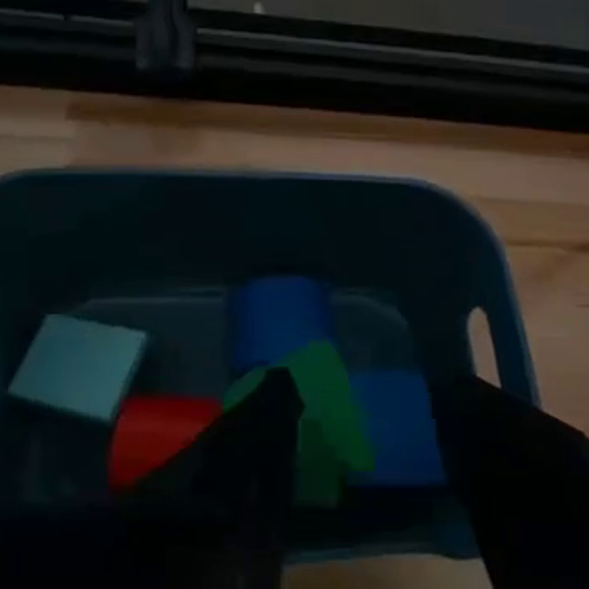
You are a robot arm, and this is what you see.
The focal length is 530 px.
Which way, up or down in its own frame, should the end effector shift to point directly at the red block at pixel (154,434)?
down

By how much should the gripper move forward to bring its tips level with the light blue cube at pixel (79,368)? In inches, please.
1.9 inches

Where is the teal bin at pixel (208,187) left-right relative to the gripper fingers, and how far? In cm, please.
4.4 centimetres left

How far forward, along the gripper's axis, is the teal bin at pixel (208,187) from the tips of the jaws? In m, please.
0.058 metres

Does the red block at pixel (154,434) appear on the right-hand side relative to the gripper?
no

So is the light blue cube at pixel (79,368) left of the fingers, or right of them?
left

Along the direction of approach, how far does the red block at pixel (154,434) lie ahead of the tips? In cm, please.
3.5 centimetres

